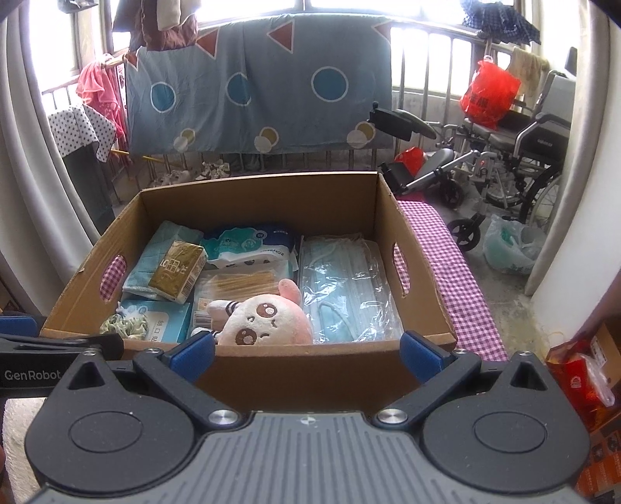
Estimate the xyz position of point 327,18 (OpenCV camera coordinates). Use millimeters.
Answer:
(80, -1273, 1104)

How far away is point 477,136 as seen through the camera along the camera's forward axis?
3.306 feet

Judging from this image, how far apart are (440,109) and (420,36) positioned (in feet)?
1.544

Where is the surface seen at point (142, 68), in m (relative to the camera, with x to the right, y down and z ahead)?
(-1.043, -1.197, 1.249)

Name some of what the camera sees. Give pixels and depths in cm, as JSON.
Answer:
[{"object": "pink checked cloth", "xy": [454, 271], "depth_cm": 40.6}]

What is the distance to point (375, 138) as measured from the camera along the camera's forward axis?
1.572 m

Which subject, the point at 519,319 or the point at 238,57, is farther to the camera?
the point at 238,57

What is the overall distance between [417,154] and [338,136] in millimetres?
505

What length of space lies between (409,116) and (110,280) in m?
1.178

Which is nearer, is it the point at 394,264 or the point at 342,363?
the point at 342,363

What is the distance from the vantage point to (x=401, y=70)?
4.240 ft

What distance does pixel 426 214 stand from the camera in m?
0.531

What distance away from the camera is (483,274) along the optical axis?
1.036 meters

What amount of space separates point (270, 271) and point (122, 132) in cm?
194.1

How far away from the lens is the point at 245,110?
1.480 metres

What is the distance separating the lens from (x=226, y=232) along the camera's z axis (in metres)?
0.396

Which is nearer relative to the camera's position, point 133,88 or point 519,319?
point 519,319

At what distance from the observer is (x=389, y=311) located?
31.4 cm
